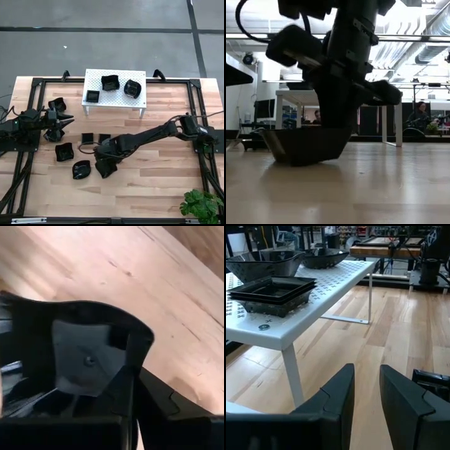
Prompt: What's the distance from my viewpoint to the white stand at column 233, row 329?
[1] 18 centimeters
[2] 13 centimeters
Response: 1

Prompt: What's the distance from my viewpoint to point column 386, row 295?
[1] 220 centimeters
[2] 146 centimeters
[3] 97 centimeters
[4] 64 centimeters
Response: 4

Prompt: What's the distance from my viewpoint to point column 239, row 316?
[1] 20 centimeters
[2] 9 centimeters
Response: 1

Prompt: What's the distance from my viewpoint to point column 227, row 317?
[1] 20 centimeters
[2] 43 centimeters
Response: 1

